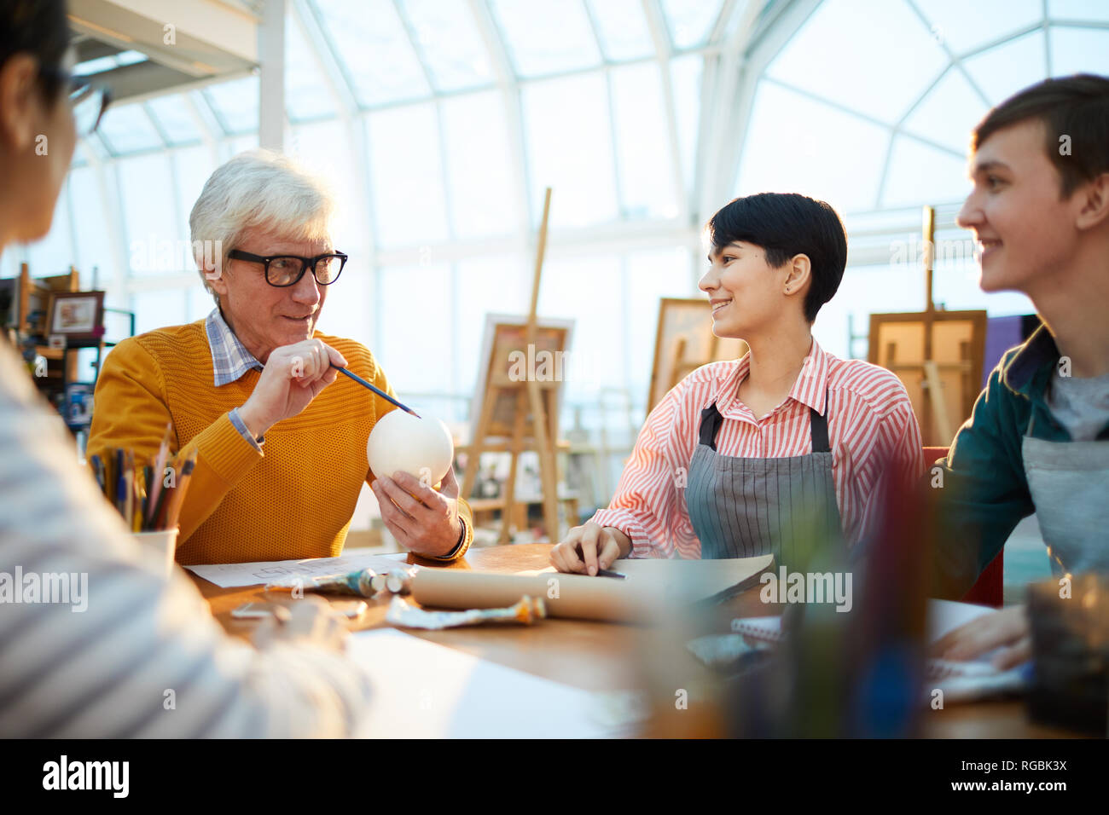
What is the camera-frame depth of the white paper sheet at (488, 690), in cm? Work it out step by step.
Edge pixels: (371, 697), (629, 702)
Real size parallel to the image plane ≈ 21.2 cm
Apparent size = √((629 − 371)² + (702 − 697)²) = 258 px
Focal length ≈ 780 px
Depth = focal length × real size / apparent size = 780 × 21.2 / 258 = 64.1 cm
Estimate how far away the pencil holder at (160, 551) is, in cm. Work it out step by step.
Edge pixels: (133, 533), (178, 533)
Real size parallel to the image plane ≈ 4.7 cm
Apparent size = 178 − 133 = 45 px
Depth = focal length × real size / apparent size = 780 × 4.7 / 45 = 81.5 cm
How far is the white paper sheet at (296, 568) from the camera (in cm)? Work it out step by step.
Edge pixels: (197, 575), (406, 561)
Real size parallel to the image plane ≈ 35.5 cm
Apparent size = √((406 − 197)² + (575 − 561)²) = 209 px
Depth = focal length × real size / apparent size = 780 × 35.5 / 209 = 132.5 cm
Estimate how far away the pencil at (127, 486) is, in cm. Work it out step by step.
Edge pixels: (132, 453), (132, 531)
Real size parallel to the image plane ≈ 7.9 cm
Apparent size = 531 − 453 = 78 px
Depth = focal length × real size / apparent size = 780 × 7.9 / 78 = 79.0 cm
